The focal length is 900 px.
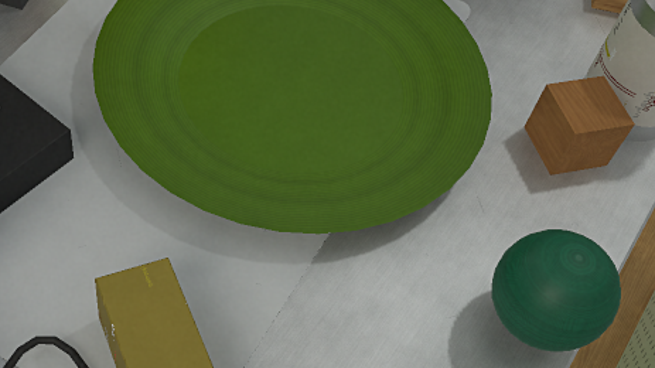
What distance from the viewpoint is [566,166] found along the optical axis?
0.596 metres

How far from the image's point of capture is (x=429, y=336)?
20.18 inches

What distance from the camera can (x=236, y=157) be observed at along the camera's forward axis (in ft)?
1.840

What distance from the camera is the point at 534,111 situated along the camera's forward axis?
60.6 centimetres

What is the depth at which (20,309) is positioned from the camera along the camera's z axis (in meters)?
0.479

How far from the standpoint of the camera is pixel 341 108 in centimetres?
59.9

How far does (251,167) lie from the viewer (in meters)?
0.557

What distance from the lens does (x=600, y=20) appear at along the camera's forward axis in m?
0.698

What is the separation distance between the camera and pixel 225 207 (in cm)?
52.0
